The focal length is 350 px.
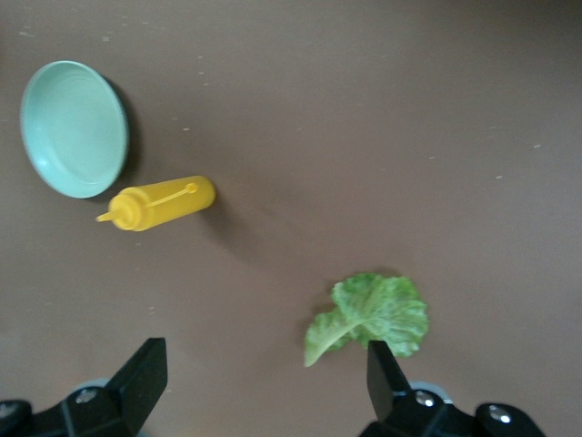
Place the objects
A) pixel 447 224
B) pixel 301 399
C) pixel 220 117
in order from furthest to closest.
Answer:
pixel 301 399
pixel 220 117
pixel 447 224

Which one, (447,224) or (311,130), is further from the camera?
(311,130)

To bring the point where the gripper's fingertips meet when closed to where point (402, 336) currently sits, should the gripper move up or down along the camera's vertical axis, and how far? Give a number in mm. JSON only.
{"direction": "down", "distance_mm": 85}

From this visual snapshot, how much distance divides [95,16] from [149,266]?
372 mm

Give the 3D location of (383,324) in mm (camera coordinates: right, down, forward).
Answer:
(111, 129, 435)

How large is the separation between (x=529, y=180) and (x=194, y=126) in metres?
0.413

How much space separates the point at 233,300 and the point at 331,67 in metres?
0.344

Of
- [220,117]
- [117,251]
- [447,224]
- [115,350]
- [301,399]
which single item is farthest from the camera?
[115,350]

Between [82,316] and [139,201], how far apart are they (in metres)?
0.400

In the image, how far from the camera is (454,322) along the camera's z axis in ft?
1.393

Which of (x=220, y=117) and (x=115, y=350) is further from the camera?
(x=115, y=350)

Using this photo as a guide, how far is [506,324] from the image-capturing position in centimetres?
40.6

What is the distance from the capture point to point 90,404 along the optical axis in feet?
0.333

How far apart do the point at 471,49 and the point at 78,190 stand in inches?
22.48

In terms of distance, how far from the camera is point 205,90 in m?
0.467

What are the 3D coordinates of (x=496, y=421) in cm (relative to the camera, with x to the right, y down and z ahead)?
(5.4, 5.3, 9.3)

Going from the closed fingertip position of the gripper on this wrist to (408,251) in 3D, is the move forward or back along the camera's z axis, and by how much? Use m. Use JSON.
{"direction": "forward", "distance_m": 0.261}

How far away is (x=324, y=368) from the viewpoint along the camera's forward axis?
49.4 cm

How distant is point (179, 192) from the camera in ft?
1.376

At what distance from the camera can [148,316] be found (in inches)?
22.81

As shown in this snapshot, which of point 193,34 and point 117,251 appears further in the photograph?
point 117,251

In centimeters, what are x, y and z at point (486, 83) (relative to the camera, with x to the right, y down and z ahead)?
(20.3, -14.3, 36.5)

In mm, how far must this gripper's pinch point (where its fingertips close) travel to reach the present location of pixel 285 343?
362

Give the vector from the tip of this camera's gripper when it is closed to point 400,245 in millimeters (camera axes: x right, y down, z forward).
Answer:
(141, -29, 263)

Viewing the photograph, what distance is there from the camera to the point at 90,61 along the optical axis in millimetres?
516

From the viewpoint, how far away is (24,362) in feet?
2.329

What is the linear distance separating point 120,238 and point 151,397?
19.18 inches
